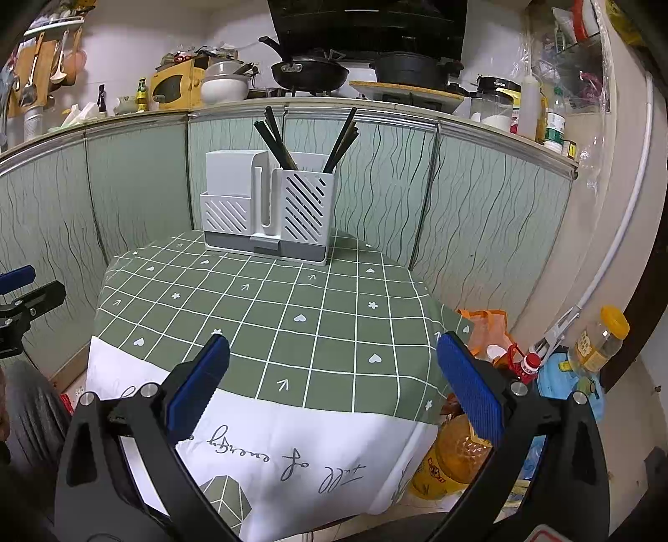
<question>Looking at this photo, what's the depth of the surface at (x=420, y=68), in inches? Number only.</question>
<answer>25.5</answer>
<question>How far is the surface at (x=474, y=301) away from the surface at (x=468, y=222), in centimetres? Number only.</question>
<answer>26.6</answer>
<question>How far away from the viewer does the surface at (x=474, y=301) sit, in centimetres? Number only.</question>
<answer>72.6</answer>
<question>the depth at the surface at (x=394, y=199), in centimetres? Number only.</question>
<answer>69.1</answer>
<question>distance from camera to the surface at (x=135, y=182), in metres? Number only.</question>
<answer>0.661</answer>
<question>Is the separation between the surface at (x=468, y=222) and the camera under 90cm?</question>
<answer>yep</answer>
